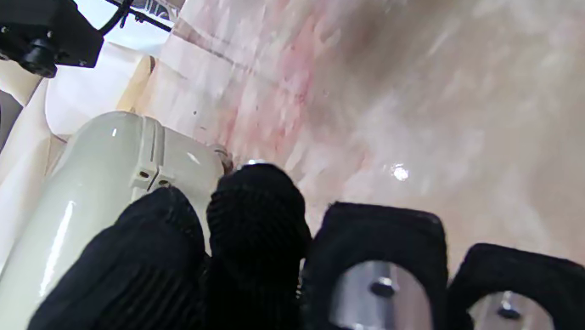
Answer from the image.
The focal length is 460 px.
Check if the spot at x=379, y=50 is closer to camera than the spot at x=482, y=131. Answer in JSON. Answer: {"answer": false}
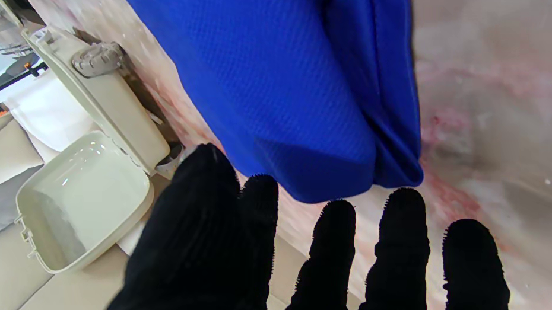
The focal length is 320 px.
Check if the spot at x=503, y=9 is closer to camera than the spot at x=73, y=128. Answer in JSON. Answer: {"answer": true}
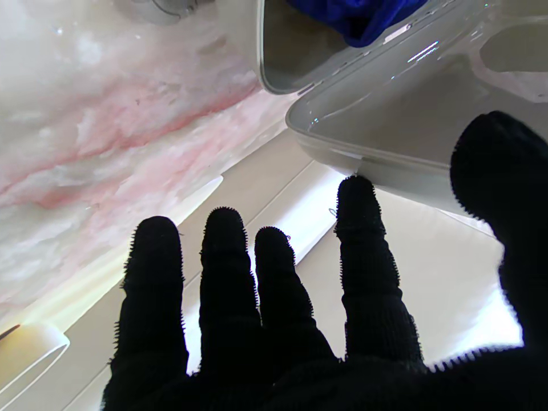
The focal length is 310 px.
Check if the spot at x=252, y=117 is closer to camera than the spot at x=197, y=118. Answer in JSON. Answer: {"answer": false}
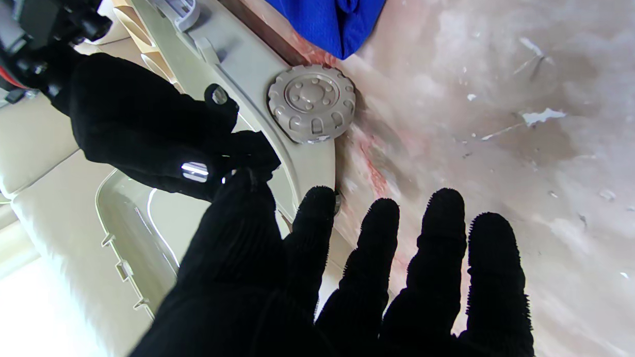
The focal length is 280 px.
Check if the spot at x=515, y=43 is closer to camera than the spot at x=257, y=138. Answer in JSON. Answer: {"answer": true}
